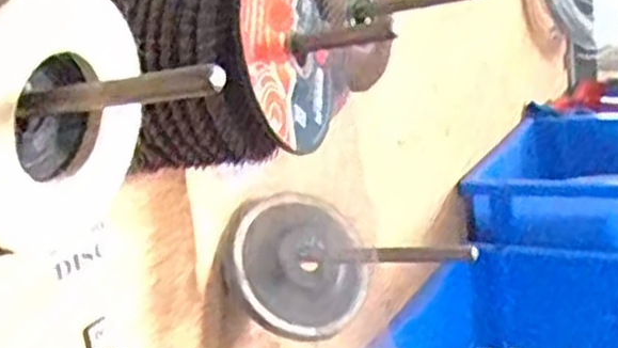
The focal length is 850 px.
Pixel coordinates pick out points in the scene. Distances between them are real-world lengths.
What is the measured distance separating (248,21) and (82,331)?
17.8cm

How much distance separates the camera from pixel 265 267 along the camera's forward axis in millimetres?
519

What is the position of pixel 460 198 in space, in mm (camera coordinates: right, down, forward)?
(159, 25, 900)

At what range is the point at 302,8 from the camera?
43.4 centimetres

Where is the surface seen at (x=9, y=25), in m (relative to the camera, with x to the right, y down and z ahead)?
(-0.099, -0.049, 0.280)

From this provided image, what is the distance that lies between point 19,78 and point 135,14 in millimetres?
138

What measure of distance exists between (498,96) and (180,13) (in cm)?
75.4

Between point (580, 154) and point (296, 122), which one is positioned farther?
point (580, 154)

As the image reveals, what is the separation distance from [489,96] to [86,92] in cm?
82.2

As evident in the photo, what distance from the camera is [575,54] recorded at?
50.42 inches

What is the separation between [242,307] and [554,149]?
703 mm

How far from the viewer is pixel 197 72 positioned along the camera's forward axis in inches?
10.49

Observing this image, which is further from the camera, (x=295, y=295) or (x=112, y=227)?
(x=295, y=295)

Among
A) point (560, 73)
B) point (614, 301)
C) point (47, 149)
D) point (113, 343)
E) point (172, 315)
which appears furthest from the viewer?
point (560, 73)

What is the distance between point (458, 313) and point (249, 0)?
0.607m

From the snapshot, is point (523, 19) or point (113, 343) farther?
point (523, 19)

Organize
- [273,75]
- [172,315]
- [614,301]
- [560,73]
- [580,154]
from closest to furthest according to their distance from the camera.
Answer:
[273,75] < [172,315] < [614,301] < [580,154] < [560,73]

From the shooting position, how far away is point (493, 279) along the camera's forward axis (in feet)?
2.948

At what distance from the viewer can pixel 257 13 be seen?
15.25 inches

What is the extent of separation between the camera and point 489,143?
3.493ft

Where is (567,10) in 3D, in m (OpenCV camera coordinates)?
(0.357, -0.226, 1.186)

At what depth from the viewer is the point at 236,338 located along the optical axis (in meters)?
0.527

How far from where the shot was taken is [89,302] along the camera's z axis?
1.421 feet
